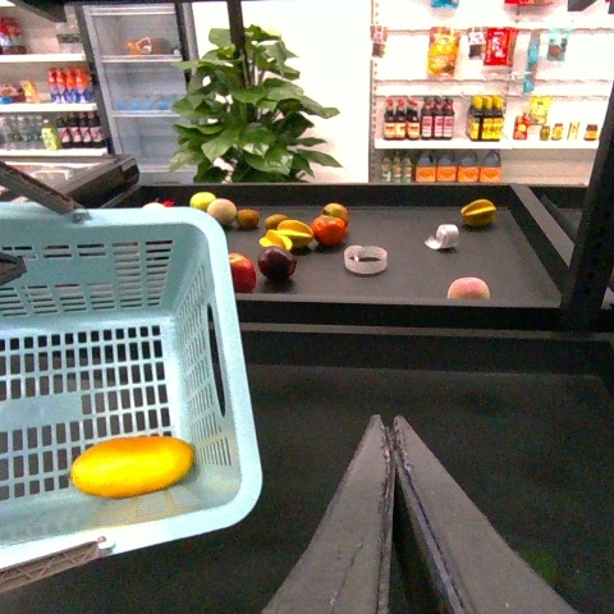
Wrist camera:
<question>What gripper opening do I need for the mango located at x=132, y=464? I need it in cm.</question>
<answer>My estimate is 6.2 cm.</answer>
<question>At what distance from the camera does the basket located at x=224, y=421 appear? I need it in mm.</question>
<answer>About 460 mm.</answer>
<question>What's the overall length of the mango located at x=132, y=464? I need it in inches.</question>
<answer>About 4.9 in, I think.</answer>
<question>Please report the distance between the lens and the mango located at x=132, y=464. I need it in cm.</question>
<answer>The mango located at x=132, y=464 sits about 52.3 cm away.</answer>
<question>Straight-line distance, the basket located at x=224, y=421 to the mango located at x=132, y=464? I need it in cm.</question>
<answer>Looks like 13.8 cm.</answer>
